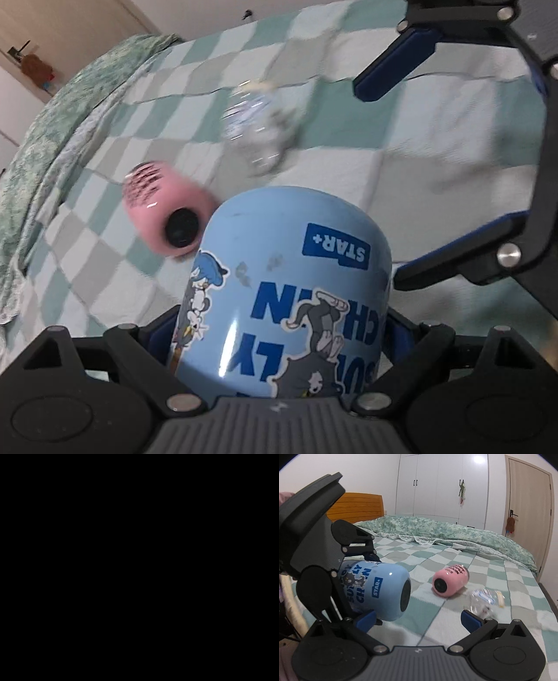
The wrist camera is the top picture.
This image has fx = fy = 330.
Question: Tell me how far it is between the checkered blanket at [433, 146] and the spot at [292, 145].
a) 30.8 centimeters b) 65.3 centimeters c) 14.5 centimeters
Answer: c

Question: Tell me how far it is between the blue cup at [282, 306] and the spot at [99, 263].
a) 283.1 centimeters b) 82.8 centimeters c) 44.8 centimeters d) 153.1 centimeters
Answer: c

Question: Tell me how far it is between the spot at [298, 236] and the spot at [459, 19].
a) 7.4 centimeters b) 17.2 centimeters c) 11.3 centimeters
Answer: c

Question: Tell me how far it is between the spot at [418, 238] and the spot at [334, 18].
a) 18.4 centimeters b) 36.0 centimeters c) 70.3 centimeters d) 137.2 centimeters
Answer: b

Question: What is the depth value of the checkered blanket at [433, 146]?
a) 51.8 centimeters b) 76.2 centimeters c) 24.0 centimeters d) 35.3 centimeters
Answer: c

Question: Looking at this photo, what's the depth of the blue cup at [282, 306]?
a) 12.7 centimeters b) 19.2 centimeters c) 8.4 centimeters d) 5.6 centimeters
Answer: c

